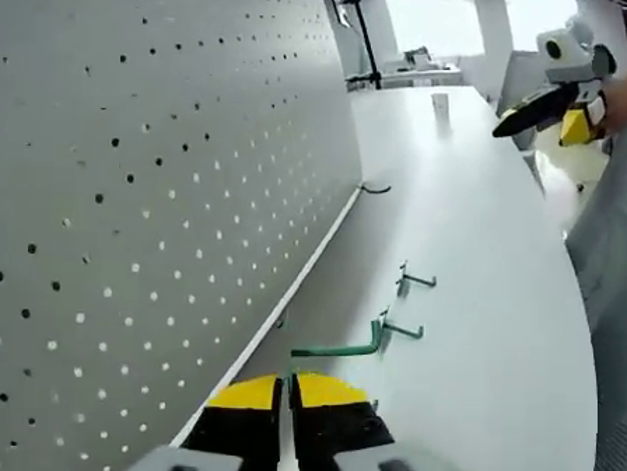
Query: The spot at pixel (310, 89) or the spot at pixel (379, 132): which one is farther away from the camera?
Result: I'd go with the spot at pixel (379, 132).
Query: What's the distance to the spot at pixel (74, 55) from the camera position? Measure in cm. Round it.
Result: 10 centimeters, roughly.
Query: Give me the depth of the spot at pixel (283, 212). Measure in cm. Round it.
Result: Close to 32 centimeters.
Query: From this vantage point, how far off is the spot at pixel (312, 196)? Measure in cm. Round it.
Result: About 38 centimeters.
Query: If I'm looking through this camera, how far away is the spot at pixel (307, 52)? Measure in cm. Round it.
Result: Looks like 34 centimeters.
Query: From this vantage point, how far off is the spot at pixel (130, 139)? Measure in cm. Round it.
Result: It's roughly 15 centimeters from the lens.
